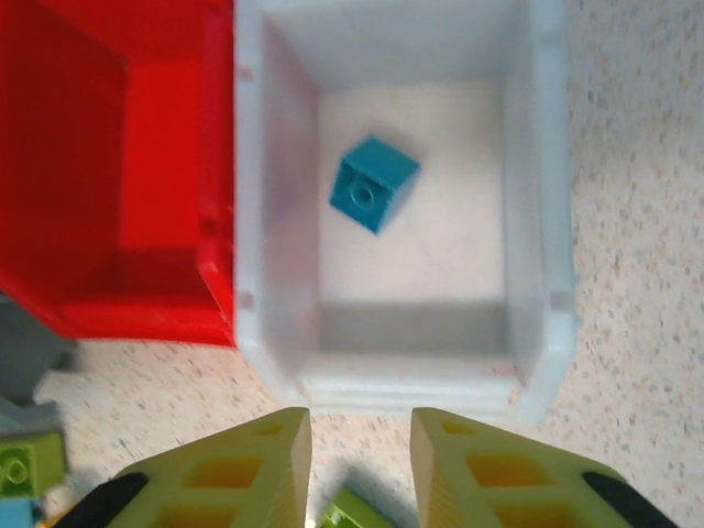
fingertips to the white bin near (418, 380) along approach axis: 0.076 metres
the white bin near (418, 380) left or right of hand: right
depth reading for the green brick near (358, 512): 0.217 metres
wrist cam up-down from the tool axis to the green brick near (358, 512): 0.134 metres down
